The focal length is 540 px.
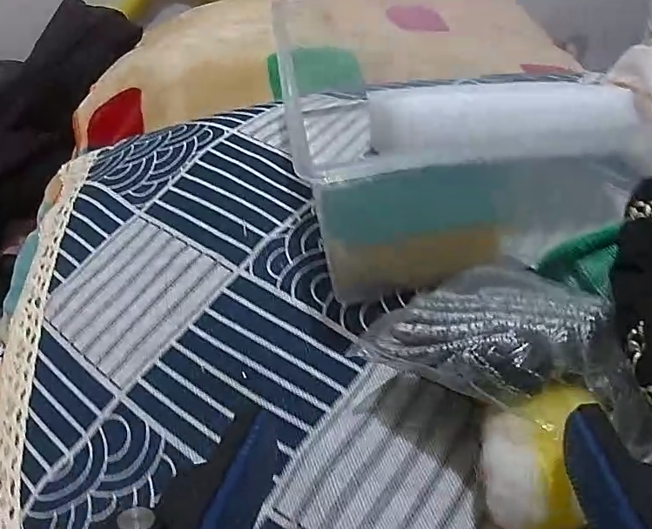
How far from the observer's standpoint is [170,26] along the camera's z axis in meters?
0.73

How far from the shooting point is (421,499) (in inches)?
6.12

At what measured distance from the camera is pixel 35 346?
215mm

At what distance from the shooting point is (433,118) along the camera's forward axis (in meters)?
0.20

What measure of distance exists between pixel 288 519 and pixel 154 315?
0.10m

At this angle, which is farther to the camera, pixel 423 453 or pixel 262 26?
pixel 262 26

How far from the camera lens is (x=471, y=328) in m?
0.15

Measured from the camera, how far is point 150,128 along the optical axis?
54.6cm

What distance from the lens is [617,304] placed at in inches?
5.33

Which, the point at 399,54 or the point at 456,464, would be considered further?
the point at 399,54

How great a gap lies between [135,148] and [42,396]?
160mm

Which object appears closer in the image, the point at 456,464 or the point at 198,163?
the point at 456,464

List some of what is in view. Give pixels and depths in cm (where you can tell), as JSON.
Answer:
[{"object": "clear wrapper", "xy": [492, 335]}, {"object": "white foam block", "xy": [500, 122], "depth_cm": 19.9}, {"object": "blue-and-white patterned bedspread", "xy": [178, 274], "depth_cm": 23.3}, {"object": "clear plastic bin", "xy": [335, 204]}]

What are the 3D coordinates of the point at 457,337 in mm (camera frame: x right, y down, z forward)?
(37, 21, 148)

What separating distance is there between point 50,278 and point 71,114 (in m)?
0.50

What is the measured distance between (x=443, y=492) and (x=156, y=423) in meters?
0.10

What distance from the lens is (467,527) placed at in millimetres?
146

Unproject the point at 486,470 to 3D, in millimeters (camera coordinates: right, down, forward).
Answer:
(43, 58, 137)
